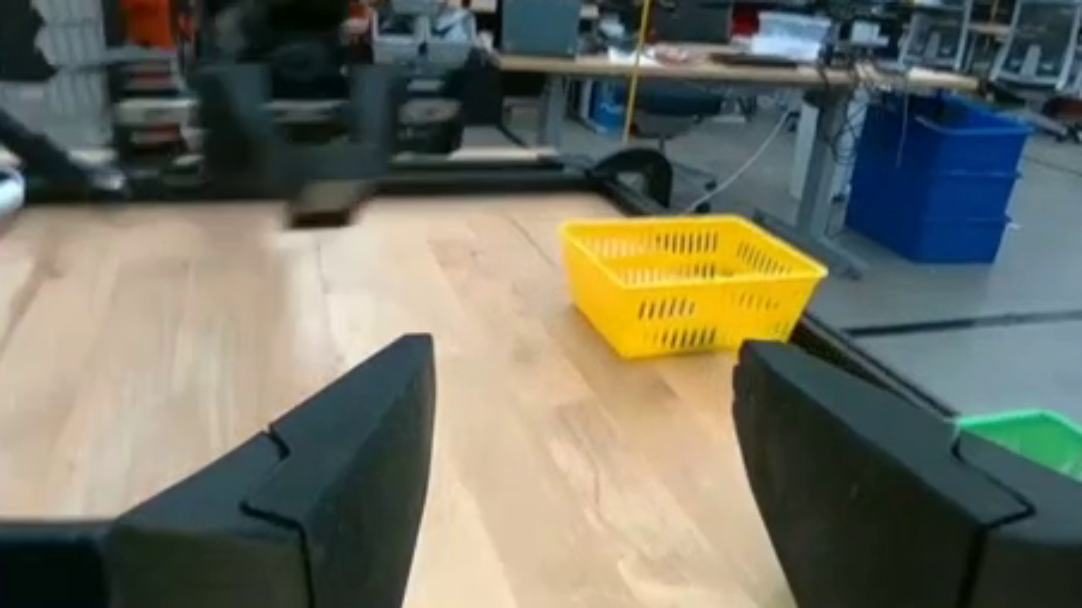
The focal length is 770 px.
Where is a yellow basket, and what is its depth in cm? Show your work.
Pixel: (690, 286)
Edges: (571, 291), (822, 278)
Span in pixels = sqrt((822 - 571)^2 + (291 - 278)^2) = 251 px
True span ≈ 16.2 cm
Distance = focal length * true span / span in pixels = 770 * 16.2 / 251 = 49.7 cm
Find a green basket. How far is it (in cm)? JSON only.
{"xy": [1042, 434], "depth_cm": 34.2}
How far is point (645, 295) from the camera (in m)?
0.464
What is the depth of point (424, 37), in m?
2.281
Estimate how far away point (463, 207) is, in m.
0.748
